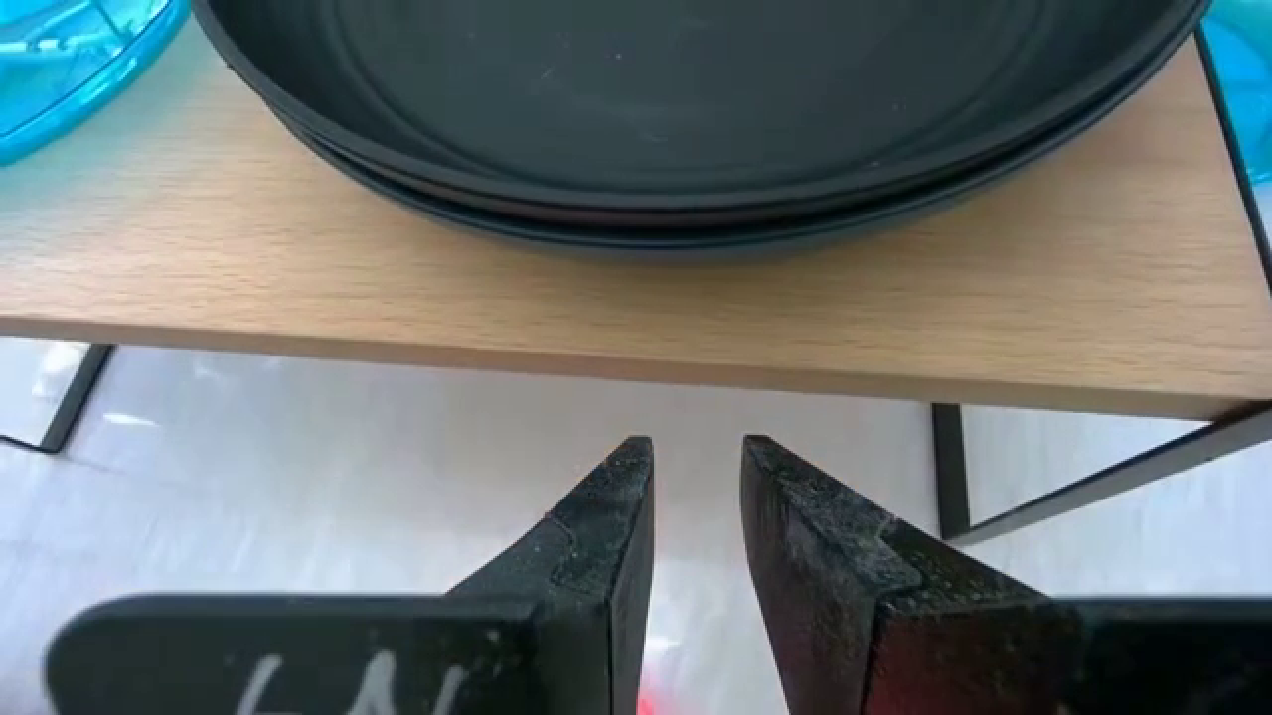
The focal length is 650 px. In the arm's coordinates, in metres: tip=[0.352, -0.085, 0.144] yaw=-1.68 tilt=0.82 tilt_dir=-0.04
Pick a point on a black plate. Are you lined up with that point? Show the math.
Black plate: pixel (650, 106)
Where the gripper would land if lowered vertically: (698, 593)
Error right in the picture ≈ -0.008 m
Error up in the picture ≈ 0.079 m
Picture right, in the arm's axes = (cos(yaw), sin(yaw)) = (cos(-1.68), sin(-1.68)) = (-0.109, -0.994)
Picture up, in the arm's axes = (-sin(yaw), cos(yaw)) = (0.994, -0.109)
Move = error right × picture right + error up × picture up = -0.008 × (-0.109, -0.994) + 0.079 × (0.994, -0.109) = (0.079, -0.001) m
Target = tip + move = (0.352, -0.085) + (0.079, -0.001) = (0.431, -0.086) m
Distance to move = √(0.079² + (-0.001)²) = 0.079 m
Lined up (within 0.02 m)? 0.079 ≥ 0.02, so no
